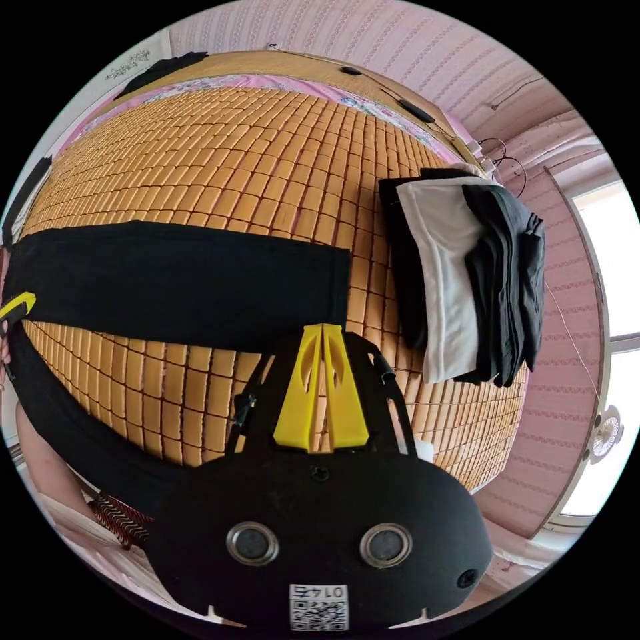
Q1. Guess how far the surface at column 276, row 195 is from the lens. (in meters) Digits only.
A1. 0.188

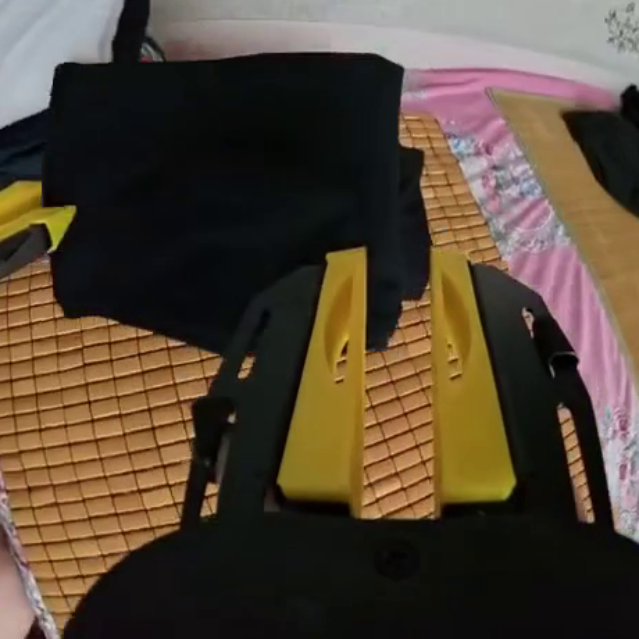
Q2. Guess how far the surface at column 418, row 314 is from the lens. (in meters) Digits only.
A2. 0.619

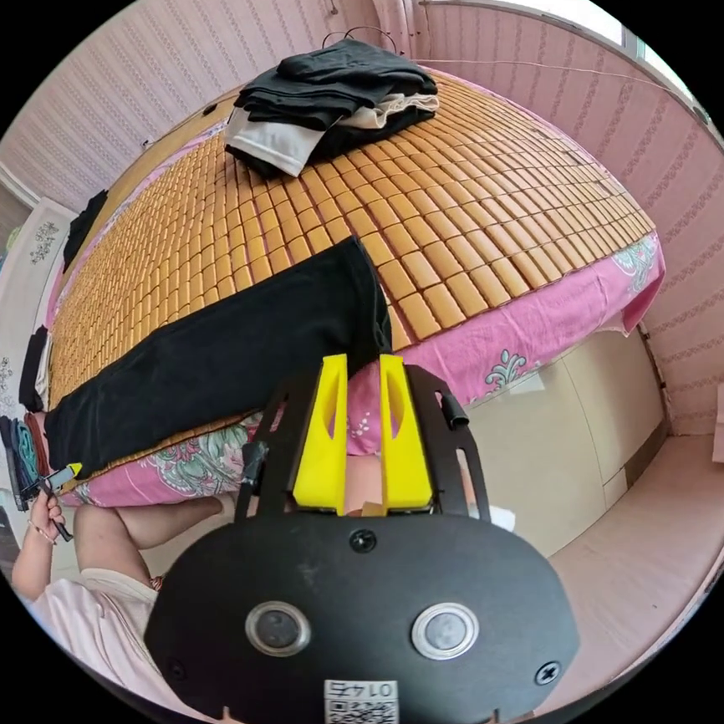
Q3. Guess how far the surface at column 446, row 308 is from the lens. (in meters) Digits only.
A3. 0.188

